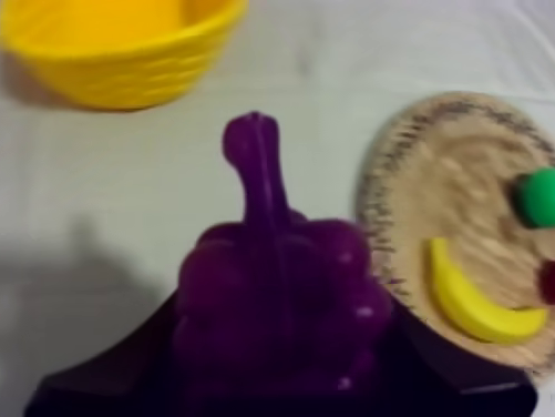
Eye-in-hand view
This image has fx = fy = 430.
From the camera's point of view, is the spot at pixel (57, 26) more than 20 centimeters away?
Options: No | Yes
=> Yes
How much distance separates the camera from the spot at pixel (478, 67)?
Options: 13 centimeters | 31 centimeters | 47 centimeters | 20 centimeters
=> 47 centimeters
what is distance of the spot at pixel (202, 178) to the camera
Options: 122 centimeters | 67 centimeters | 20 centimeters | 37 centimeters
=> 37 centimeters
